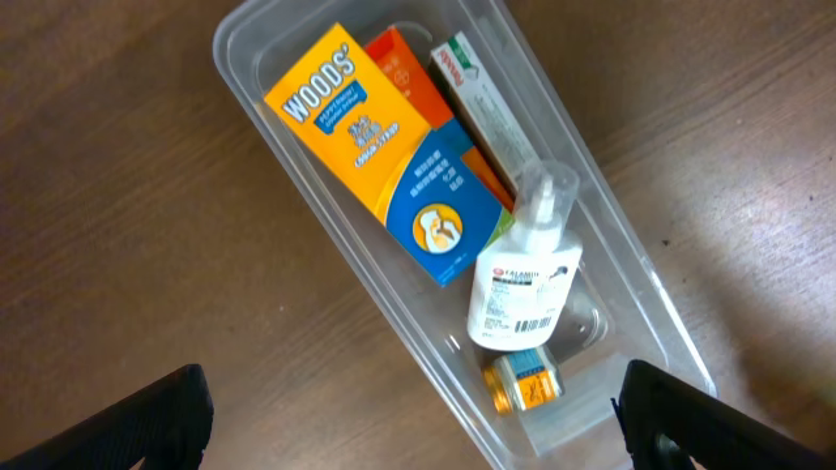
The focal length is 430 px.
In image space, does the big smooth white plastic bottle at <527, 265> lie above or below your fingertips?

In the image, the big smooth white plastic bottle at <527, 265> is above the fingertips.

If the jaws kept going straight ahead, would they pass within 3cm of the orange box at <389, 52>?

no

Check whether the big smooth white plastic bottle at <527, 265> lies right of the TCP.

yes

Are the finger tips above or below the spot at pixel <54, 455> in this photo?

In the photo, the finger tips are above the spot at pixel <54, 455>.

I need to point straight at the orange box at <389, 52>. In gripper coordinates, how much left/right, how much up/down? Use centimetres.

Go 1.8cm left and 5.9cm up.

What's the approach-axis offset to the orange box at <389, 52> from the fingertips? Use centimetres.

The orange box at <389, 52> is 20.7cm ahead.

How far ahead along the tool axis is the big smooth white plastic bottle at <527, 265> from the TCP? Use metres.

0.145m forward.

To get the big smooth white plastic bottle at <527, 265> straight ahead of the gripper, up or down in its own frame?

Go down.

